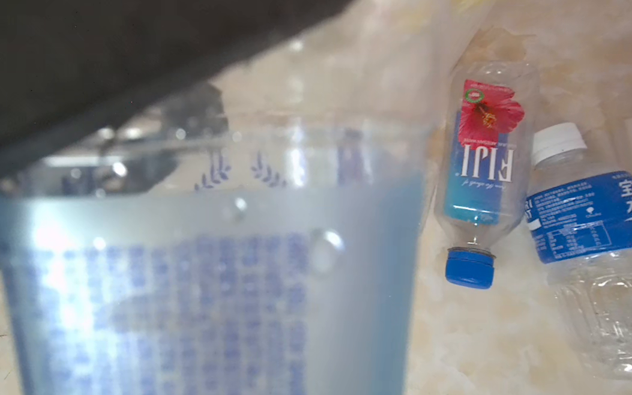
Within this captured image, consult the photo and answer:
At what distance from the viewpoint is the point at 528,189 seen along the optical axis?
13.37 inches

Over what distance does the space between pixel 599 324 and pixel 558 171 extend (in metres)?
0.098

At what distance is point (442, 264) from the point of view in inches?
14.43

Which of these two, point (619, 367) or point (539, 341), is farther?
point (539, 341)

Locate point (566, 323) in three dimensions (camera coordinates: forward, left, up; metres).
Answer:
(0.354, -0.180, -0.089)

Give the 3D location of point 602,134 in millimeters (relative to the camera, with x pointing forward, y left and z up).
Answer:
(384, -218, 46)

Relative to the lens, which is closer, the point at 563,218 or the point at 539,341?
the point at 563,218

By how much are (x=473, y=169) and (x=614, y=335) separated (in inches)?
5.09

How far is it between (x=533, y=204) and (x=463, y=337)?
10.8cm

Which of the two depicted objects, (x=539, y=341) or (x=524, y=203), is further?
(x=539, y=341)

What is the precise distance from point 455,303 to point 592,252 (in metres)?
0.094

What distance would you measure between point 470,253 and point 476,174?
54 mm

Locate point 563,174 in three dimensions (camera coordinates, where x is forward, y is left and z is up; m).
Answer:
(0.332, -0.166, 0.014)

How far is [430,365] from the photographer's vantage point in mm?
351

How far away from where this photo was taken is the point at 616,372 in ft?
1.088

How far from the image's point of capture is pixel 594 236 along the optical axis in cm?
30.8

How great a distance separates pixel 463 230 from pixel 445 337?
3.22 inches

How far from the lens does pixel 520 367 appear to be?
0.348m

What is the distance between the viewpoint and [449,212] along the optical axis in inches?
13.33

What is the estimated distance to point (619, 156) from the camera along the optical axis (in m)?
0.379

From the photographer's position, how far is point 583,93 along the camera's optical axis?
39.3 centimetres
